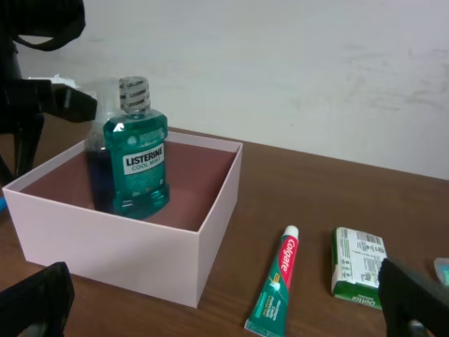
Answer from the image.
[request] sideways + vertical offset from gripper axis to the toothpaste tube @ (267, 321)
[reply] 4.3 cm to the right; 16.1 cm down.
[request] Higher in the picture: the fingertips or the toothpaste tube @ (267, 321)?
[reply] The fingertips.
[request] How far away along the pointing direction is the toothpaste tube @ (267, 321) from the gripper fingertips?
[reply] 11.3 cm.
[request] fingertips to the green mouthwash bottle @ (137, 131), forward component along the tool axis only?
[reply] 25.2 cm.
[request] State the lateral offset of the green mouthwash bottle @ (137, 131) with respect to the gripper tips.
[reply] 9.2 cm to the left.
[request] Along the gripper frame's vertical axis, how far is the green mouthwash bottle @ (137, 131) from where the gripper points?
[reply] 3.3 cm down.
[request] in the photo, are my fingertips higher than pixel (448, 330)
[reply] Yes.
